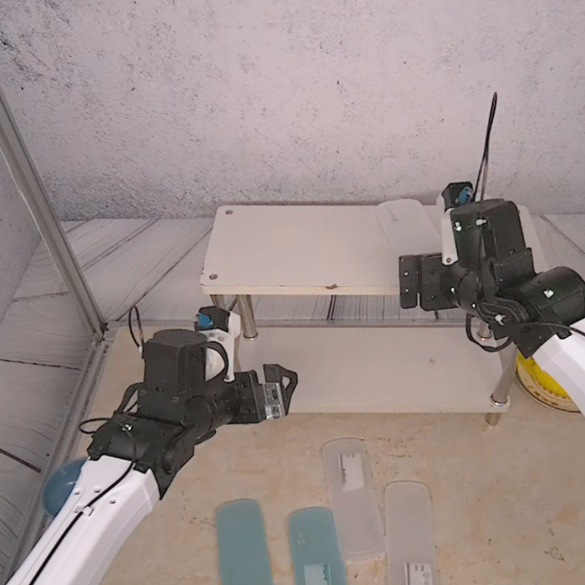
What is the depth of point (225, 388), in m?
0.690
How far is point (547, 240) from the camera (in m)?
1.126
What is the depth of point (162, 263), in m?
1.161
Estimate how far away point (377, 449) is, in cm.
103.5
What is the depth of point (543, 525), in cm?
93.7
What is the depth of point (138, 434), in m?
0.554
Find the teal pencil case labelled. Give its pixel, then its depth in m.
(320, 570), 0.876 m
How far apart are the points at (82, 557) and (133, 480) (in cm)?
7.8
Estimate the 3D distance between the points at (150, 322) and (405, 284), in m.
0.753
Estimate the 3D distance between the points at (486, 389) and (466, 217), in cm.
51.3
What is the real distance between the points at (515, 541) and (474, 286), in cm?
50.1
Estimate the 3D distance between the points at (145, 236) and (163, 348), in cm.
61.2
